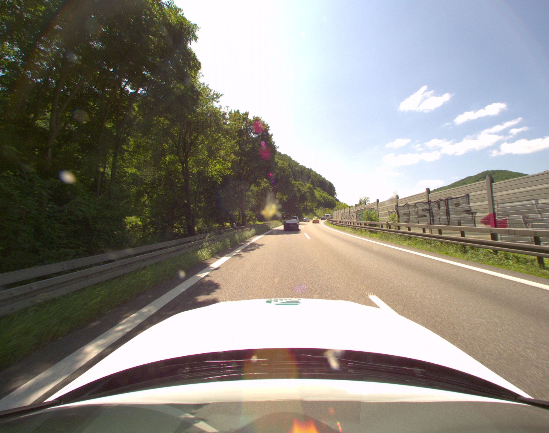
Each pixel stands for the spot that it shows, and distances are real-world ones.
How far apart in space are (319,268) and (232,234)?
26.5 feet

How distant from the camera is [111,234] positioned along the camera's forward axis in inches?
371

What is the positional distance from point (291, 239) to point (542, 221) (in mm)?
11617

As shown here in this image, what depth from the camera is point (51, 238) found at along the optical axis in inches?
275

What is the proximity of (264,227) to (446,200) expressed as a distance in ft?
60.8

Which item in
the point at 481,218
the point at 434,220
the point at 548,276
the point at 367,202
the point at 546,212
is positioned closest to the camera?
the point at 548,276

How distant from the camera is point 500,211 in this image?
346 inches

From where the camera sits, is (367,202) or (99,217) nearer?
(99,217)

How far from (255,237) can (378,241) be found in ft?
29.8

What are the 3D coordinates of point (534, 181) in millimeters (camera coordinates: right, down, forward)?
(9366, -1236, 7541)

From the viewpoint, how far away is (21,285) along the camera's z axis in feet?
9.93

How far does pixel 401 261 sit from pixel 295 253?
13.1 feet

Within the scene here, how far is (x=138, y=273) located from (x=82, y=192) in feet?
15.6

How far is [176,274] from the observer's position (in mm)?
5942

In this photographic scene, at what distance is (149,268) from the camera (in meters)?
5.25

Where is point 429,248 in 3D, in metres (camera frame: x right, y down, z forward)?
(7.18, 1.47, 9.79)

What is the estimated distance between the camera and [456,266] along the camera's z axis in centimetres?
659

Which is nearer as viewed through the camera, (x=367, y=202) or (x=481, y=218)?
(x=481, y=218)

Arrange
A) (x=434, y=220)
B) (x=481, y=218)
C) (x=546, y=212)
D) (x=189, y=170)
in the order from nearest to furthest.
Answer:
(x=546, y=212) < (x=481, y=218) < (x=434, y=220) < (x=189, y=170)

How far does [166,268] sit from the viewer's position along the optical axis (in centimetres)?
559

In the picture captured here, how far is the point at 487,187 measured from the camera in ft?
30.5

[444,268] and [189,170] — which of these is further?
[189,170]

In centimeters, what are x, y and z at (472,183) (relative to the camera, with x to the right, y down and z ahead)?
(945, -154, 1006)
